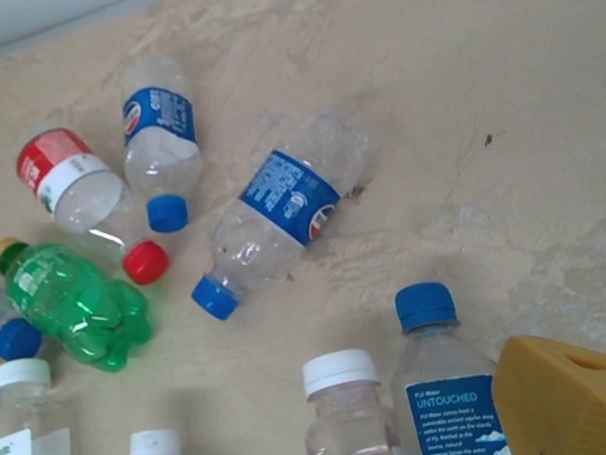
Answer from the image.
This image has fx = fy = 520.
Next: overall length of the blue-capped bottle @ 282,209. Best guess, 15.0 centimeters.
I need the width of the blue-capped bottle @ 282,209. It's about 5.4 centimeters across.
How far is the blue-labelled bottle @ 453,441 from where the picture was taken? Approximately 22.8 centimeters.
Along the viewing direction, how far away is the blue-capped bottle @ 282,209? 32.5 centimeters, roughly.
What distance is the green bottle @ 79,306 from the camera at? Looks like 35.3 centimeters.
